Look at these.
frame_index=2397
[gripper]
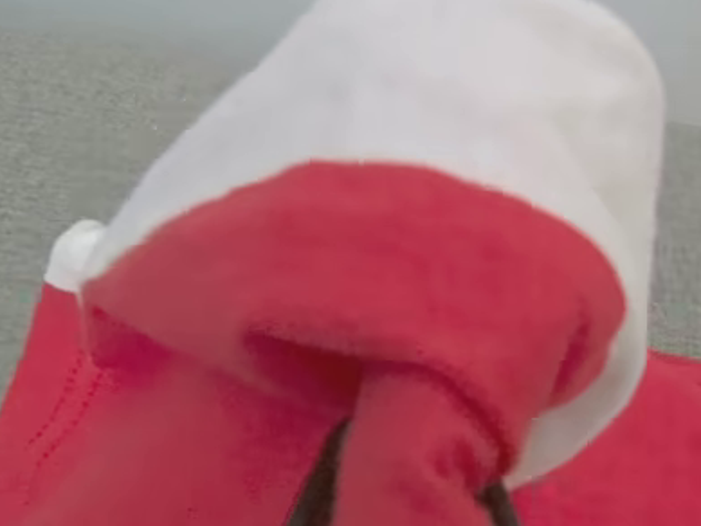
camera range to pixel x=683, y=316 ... 10.2 inches
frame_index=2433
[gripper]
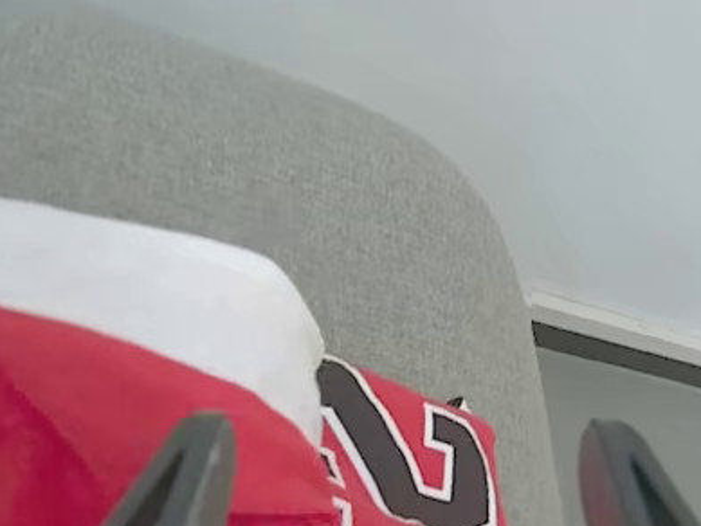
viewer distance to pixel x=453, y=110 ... 20.3 inches
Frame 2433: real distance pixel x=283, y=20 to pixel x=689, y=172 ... 10.2 inches
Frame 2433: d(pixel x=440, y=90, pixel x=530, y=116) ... 2.2 inches
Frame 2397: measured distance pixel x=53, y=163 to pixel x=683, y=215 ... 8.2 inches
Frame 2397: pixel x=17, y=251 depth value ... 10.3 inches
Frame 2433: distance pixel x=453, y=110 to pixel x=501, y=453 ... 11.3 inches
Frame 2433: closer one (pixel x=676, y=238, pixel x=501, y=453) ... pixel x=501, y=453
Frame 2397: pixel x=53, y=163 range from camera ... 11.4 inches
